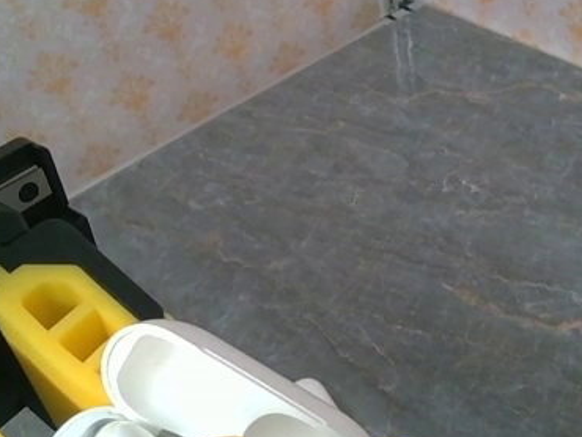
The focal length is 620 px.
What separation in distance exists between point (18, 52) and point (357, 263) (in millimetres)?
422

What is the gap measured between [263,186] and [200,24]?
9.94 inches

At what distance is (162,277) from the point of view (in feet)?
1.853

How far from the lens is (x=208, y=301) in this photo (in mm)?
535

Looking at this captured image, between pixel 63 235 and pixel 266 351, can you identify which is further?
pixel 266 351

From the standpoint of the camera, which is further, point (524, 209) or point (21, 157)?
point (524, 209)

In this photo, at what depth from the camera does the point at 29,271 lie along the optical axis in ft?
0.474

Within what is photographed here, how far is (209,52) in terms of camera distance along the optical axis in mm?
781

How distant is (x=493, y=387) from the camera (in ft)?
1.387

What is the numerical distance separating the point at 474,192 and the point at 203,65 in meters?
0.396

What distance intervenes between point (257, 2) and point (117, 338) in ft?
2.389

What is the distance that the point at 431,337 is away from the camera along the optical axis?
18.21 inches

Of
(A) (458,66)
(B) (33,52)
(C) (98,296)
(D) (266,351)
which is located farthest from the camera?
(A) (458,66)

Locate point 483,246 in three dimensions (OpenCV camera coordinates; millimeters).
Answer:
(164, 23, 515)

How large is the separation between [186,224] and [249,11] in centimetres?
32.2

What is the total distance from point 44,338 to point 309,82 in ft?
2.134

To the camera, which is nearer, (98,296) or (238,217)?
(98,296)

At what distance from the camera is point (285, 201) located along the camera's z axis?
0.603 metres

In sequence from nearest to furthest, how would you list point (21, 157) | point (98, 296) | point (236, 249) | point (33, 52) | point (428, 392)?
point (98, 296) → point (21, 157) → point (428, 392) → point (236, 249) → point (33, 52)

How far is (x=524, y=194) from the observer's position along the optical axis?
547 mm

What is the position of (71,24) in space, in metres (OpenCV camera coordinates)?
(-0.234, -0.208, 0.671)

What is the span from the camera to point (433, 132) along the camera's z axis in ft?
2.076

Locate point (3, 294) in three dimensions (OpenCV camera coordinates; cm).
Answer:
(-6.4, 1.7, 13.9)
